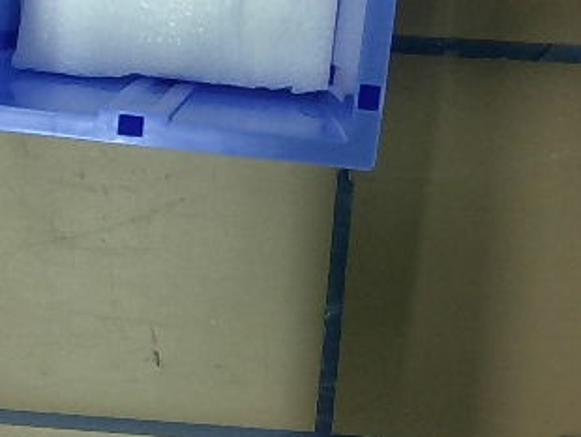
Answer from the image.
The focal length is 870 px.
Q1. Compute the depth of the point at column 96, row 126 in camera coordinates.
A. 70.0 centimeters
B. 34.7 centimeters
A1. B

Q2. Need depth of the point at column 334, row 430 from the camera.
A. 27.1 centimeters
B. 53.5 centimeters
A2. B

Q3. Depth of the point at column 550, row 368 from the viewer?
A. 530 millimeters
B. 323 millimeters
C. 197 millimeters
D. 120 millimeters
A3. A

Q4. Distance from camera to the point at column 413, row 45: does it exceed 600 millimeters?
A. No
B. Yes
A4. A

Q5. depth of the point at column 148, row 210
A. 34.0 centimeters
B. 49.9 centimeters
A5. B

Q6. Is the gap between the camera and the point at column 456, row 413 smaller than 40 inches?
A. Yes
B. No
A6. A

